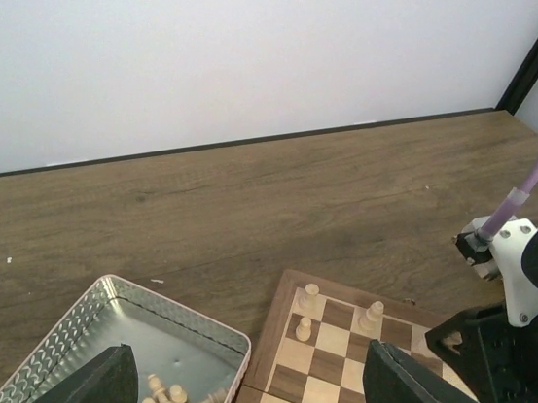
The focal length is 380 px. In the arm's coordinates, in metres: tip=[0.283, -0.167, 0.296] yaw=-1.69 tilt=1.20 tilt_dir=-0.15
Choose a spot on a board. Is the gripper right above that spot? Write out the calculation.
Board: at (342, 386)
Spot straight below the gripper: below the image
Offset right in the image ~ 0.101 m
Offset up in the image ~ 0.097 m
Image right, in the arm's axes = (cos(yaw), sin(yaw)) = (cos(-1.69), sin(-1.69)) = (-0.119, -0.993)
Image up, in the arm's axes = (-sin(yaw), cos(yaw)) = (0.993, -0.119)
Move = offset right * image right + offset up * image up = 0.101 * (-0.119, -0.993) + 0.097 * (0.993, -0.119) = (0.084, -0.112) m
Goal = tip + move = (0.283, -0.167) + (0.084, -0.112) = (0.367, -0.279) m
Distance to move = sqrt(0.084**2 + (-0.112)**2) = 0.140 m
Lined up (within 0.02 m)? 0.140 >= 0.02, so no
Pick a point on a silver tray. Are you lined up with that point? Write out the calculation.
Silver tray: at (178, 316)
Spot straight below the gripper: below the image
Offset right in the image ~ -0.058 m
Offset up in the image ~ 0.164 m
Image right, in the arm's axes = (cos(yaw), sin(yaw)) = (cos(-1.69), sin(-1.69)) = (-0.119, -0.993)
Image up, in the arm's axes = (-sin(yaw), cos(yaw)) = (0.993, -0.119)
Move = offset right * image right + offset up * image up = -0.058 * (-0.119, -0.993) + 0.164 * (0.993, -0.119) = (0.170, 0.038) m
Goal = tip + move = (0.283, -0.167) + (0.170, 0.038) = (0.453, -0.129) m
Distance to move = sqrt(0.170**2 + 0.038**2) = 0.174 m
Lined up (within 0.02 m)? 0.174 >= 0.02, so no
